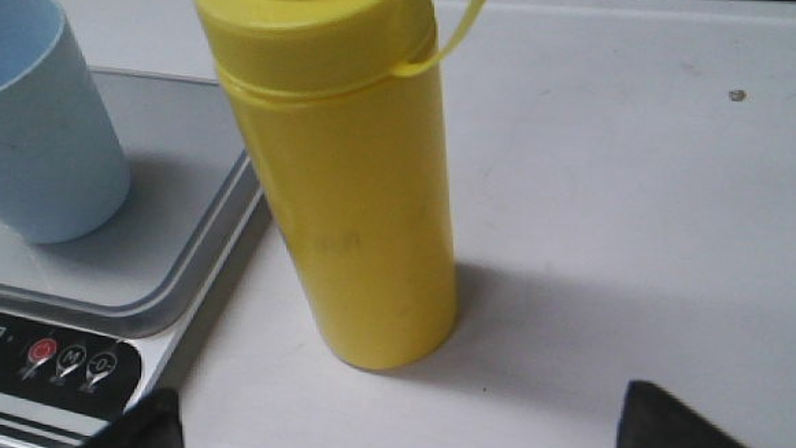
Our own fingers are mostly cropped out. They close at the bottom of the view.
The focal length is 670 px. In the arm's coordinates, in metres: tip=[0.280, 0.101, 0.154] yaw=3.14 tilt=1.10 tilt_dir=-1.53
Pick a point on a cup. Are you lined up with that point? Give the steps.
Cup: at (47, 165)
Going straight down, the gripper lands: below the picture
Gap right in the picture ≈ -0.140 m
Gap up in the picture ≈ 0.141 m
Picture right, in the arm's axes = (cos(yaw), sin(yaw)) = (cos(3.14), sin(3.14)) = (-1.000, 0.002)
Picture up, in the arm's axes = (-sin(yaw), cos(yaw)) = (-0.002, -1.000)
Move = gap right × picture right + gap up × picture up = -0.140 × (-1.000, 0.002) + 0.141 × (-0.002, -1.000) = (0.140, -0.141) m
New position = tip + move = (0.280, 0.101) + (0.140, -0.141) = (0.420, -0.040) m
Length of the move = √(0.140² + (-0.141)²) = 0.199 m
Lined up (within 0.02 m)? 0.199 ≥ 0.02, so no
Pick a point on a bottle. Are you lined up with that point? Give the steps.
Bottle: at (318, 23)
Going straight down, the gripper lands: below the picture
Gap right in the picture ≈ -0.018 m
Gap up in the picture ≈ 0.086 m
Picture right, in the arm's axes = (cos(yaw), sin(yaw)) = (cos(3.14), sin(3.14)) = (-1.000, 0.002)
Picture up, in the arm's axes = (-sin(yaw), cos(yaw)) = (-0.002, -1.000)
Move = gap right × picture right + gap up × picture up = -0.018 × (-1.000, 0.002) + 0.086 × (-0.002, -1.000) = (0.018, -0.086) m
New position = tip + move = (0.280, 0.101) + (0.018, -0.086) = (0.298, 0.015) m
Length of the move = √(0.018² + (-0.086)²) = 0.088 m
Lined up (within 0.02 m)? 0.088 ≥ 0.02, so no
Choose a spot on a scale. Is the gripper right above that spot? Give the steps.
Scale: at (78, 322)
Going straight down, the gripper lands: below the picture
Gap right in the picture ≈ -0.150 m
Gap up in the picture ≈ 0.115 m
Picture right, in the arm's axes = (cos(yaw), sin(yaw)) = (cos(3.14), sin(3.14)) = (-1.000, 0.002)
Picture up, in the arm's axes = (-sin(yaw), cos(yaw)) = (-0.002, -1.000)
Move = gap right × picture right + gap up × picture up = -0.150 × (-1.000, 0.002) + 0.115 × (-0.002, -1.000) = (0.150, -0.115) m
New position = tip + move = (0.280, 0.101) + (0.150, -0.115) = (0.430, -0.014) m
Length of the move = √(0.150² + (-0.115)²) = 0.189 m
Lined up (within 0.02 m)? 0.189 ≥ 0.02, so no
